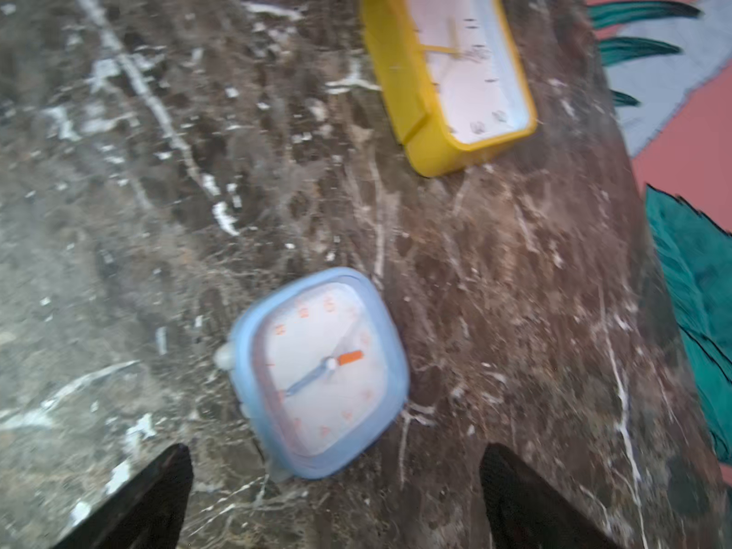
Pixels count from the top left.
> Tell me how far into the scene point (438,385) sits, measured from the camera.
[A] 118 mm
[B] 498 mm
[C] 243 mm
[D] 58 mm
C
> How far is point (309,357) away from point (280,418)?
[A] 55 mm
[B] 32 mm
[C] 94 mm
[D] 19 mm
B
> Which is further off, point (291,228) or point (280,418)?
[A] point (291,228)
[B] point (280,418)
A
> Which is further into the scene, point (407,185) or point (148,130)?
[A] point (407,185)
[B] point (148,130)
A
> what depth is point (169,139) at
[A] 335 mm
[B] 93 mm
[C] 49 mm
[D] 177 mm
D
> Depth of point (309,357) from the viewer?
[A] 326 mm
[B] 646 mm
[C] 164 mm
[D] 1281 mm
C
